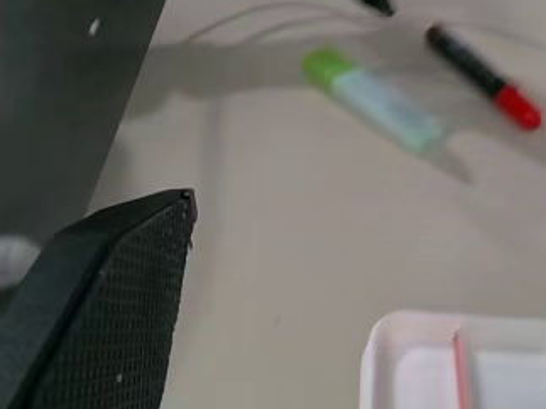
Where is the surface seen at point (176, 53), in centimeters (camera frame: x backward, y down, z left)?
(-47.1, -10.5, 6.6)

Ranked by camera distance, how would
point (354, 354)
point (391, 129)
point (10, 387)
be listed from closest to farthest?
point (10, 387)
point (354, 354)
point (391, 129)

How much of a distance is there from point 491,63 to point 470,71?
0.048 metres

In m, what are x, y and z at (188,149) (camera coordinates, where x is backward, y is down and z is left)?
(-0.396, -0.032, 0.048)

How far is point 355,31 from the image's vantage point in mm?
489

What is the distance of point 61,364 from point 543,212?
1.074ft

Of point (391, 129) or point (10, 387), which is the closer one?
point (10, 387)

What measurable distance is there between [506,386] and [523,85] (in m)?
0.242

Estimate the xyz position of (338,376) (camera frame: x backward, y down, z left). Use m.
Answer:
(-0.282, 0.072, -0.028)

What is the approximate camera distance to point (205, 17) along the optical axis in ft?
1.661

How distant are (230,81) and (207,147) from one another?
0.068 meters

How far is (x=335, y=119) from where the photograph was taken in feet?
1.356

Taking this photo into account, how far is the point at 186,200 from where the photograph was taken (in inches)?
4.08

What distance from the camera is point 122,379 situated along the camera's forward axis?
0.076 m

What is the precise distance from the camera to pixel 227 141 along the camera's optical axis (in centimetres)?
40.2

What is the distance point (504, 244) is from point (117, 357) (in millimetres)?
289

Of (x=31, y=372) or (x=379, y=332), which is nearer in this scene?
(x=31, y=372)

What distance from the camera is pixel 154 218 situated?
8.8 cm

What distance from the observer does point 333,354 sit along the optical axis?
0.951 ft

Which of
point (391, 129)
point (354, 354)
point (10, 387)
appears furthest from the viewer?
point (391, 129)

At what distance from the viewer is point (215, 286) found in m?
0.320

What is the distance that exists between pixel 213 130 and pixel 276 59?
0.285 feet

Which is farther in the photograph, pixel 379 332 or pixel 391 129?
pixel 391 129
